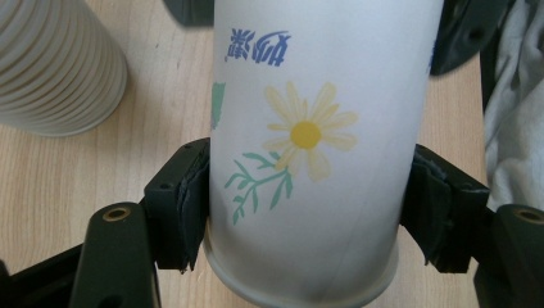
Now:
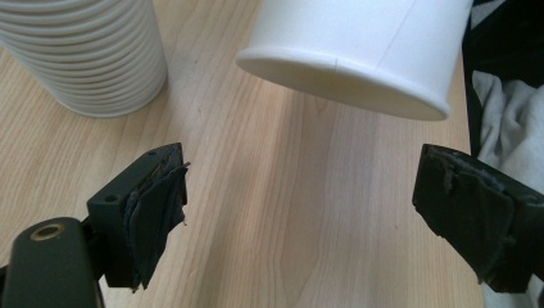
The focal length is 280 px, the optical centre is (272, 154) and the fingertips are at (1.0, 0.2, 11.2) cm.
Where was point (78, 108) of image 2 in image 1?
[42, 132]
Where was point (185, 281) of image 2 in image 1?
[195, 284]
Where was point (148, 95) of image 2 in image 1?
[113, 100]
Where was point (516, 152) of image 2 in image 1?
[534, 93]
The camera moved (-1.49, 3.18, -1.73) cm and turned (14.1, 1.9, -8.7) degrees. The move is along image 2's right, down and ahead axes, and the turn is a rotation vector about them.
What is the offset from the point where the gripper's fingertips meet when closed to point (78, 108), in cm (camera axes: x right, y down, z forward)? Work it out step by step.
In image 1: (42, 132)
Lens distortion: small
Without the rotation = (42, 132) rotated by (-14.1, -1.9, 8.7) degrees = (28, 165)
Shift in y = 165 − 108 = 57 px
Pixels from centre = 165 − 154 = 11 px
Depth = (focal length × move down − pixels from centre × move ahead) / shift = (280 × 3.18 − 11 × (-1.73)) / 57 = (890.4 − (-19.03)) / 57 = 909.43 / 57 = 16.0 cm
Right of the camera = (x − centre x) × depth / focal length = (78 − 272) × 16.0 / 280 = -11.1 cm
Down from the camera = (y − centre y) × depth / focal length = (108 − 154) × 16.0 / 280 = -2.6 cm
Offset = (right, down, depth) − fingertips = (-11.1, -2.6, 16.0) − (1.0, 0.2, 11.2) = (-12.1, -2.8, 4.8) cm
Between the fingers? no
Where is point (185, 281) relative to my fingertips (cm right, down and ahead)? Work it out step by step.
In image 1: (195, 284)
Lens distortion: small
Without the rotation = (195, 284) rotated by (-14.1, -1.9, 8.7) degrees = (144, 365)
Shift in y = 365 − 281 = 84 px
Pixels from centre = 365 − 154 = 211 px
Depth = (focal length × move down − pixels from centre × move ahead) / shift = (280 × 3.18 − 211 × (-1.73)) / 84 = (890.4 − (-365.03)) / 84 = 1255.43 / 84 = 14.9 cm
Right of the camera = (x − centre x) × depth / focal length = (185 − 272) × 14.9 / 280 = -4.6 cm
Down from the camera = (y − centre y) × depth / focal length = (281 − 154) × 14.9 / 280 = 6.8 cm
Offset = (right, down, depth) − fingertips = (-4.6, 6.8, 14.9) − (1.0, 0.2, 11.2) = (-5.6, 6.6, 3.7) cm
Between the fingers? no
